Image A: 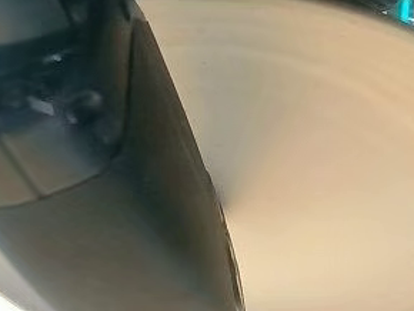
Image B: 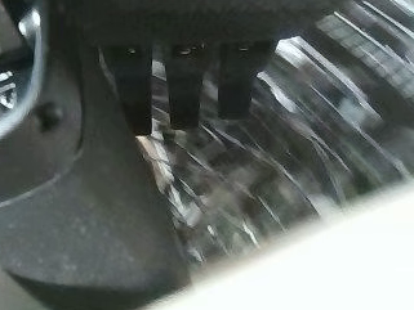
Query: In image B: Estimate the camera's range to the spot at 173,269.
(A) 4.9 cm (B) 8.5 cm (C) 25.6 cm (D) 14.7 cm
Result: B
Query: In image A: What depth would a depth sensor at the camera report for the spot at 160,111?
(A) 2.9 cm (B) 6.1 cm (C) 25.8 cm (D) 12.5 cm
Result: B
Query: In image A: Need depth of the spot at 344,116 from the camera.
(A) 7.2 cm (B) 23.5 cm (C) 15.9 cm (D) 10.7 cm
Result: D
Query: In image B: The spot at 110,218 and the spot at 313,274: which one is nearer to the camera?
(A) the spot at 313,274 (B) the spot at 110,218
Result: B
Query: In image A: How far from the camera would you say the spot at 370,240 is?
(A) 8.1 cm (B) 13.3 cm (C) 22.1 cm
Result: B
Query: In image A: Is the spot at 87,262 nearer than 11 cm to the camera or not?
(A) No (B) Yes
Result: B
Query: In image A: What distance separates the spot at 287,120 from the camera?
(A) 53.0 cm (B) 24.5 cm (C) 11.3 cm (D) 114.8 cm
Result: C
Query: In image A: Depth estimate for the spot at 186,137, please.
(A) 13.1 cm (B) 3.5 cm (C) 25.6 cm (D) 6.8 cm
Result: D
